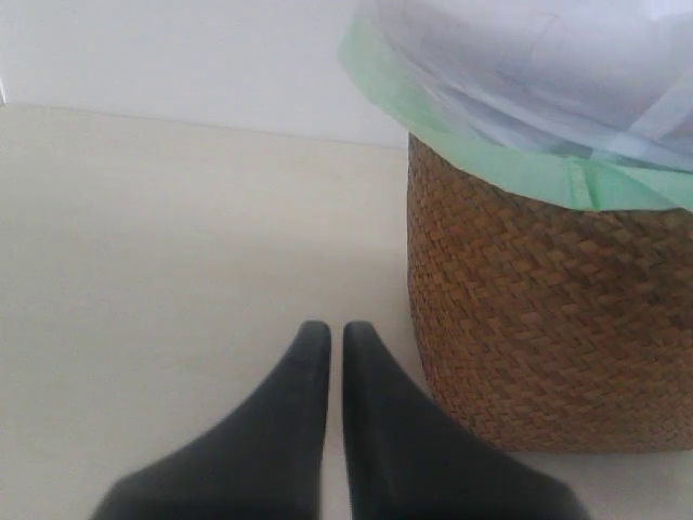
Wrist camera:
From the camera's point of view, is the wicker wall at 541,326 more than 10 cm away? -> Yes
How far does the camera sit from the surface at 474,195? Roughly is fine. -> 0.23 m
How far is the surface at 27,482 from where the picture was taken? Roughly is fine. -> 0.27 m
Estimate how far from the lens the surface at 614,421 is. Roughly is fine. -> 0.27 m
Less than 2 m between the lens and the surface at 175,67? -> Yes
